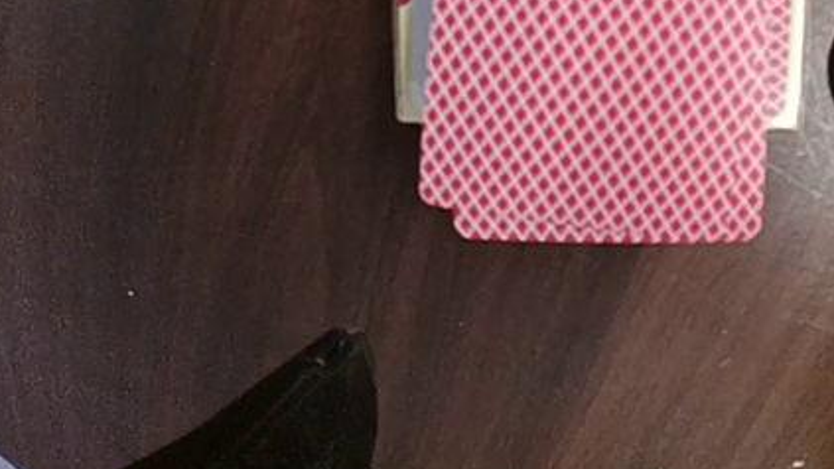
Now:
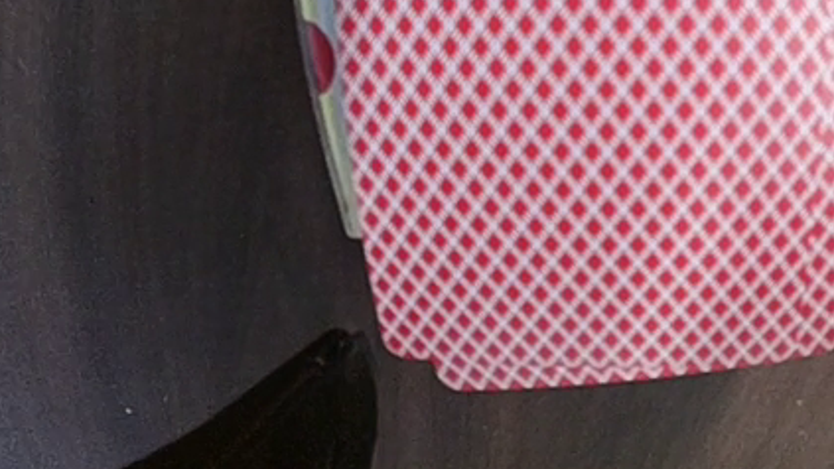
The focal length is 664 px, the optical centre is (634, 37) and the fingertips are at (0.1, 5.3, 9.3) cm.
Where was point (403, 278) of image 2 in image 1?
[441, 144]
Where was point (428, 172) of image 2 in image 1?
[473, 69]
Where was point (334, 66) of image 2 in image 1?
out of view
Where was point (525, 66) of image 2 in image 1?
[552, 3]
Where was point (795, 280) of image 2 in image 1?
[727, 174]
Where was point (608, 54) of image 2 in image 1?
[608, 2]
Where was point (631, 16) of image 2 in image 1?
out of view
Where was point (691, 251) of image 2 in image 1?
[654, 151]
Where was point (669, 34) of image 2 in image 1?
out of view
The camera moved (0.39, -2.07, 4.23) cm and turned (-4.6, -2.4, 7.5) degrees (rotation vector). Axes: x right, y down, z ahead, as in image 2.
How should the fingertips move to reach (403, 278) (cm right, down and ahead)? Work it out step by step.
In image 1: (441, 144)
Lens distortion: too large to triangulate
Depth: about 8.7 cm
Right of the camera: about -3.3 cm
Down from the camera: about 3.5 cm
Offset = (right, down, depth) - fingertips = (-3.3, 3.5, 8.7) - (0.1, 5.3, 9.3) = (-3.4, -1.8, -0.6) cm
Would closing now pinch that exact spot? no
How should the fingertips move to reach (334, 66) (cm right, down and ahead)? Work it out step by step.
In image 1: out of view, so can't triangulate
Depth: about 9.7 cm
Right of the camera: about -4.7 cm
Down from the camera: about 0.5 cm
Offset = (right, down, depth) - fingertips = (-4.7, 0.5, 9.7) - (0.1, 5.3, 9.3) = (-4.8, -4.8, 0.4) cm
Would closing now pinch that exact spot? no
